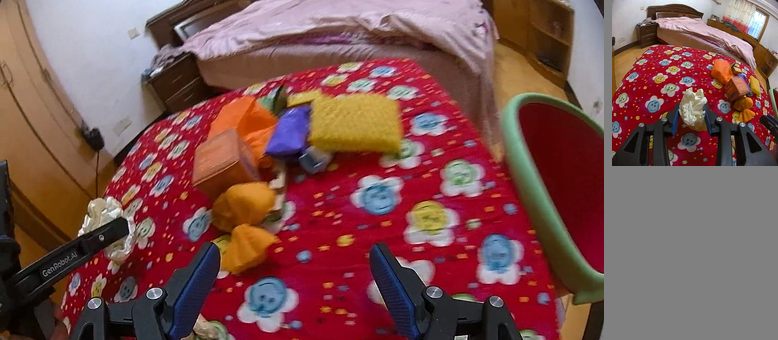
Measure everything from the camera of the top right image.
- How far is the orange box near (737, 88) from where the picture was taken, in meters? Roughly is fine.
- 0.16 m
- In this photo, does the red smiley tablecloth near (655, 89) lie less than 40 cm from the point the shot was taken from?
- yes
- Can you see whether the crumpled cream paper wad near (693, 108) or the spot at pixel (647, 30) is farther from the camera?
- the spot at pixel (647, 30)
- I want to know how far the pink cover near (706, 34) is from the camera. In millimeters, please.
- 879 mm
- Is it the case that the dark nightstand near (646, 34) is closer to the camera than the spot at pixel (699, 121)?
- no
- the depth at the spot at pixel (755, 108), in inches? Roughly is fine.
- 7 in
